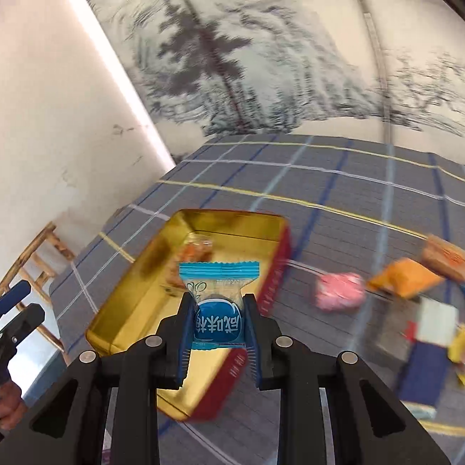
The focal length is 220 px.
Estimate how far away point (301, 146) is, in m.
0.46
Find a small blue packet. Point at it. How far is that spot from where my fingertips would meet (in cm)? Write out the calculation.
Where the fingertips would meet: pixel (219, 303), depth ≈ 12.9 cm
Small blue packet: pixel (215, 284), depth ≈ 11.0 cm
Ahead = object depth - fingertip depth = 11.0 - 12.9 = -1.9 cm
Right of the fingertips ≈ -0.2 cm
Down from the fingertips ≈ -1.5 cm
Total distance = √(ahead² + right² + down²) = √((-1.9)² + (-0.2)² + (-1.5)²) = 2.4 cm
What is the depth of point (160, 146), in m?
1.06
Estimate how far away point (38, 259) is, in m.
0.67
